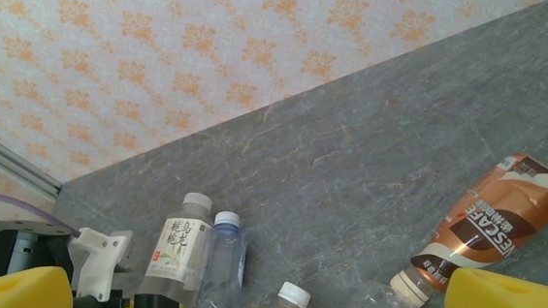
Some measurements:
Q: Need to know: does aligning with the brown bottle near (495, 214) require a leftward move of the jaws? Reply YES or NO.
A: NO.
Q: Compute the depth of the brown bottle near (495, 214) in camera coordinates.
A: The camera is 30.8cm from the brown bottle near (495, 214).
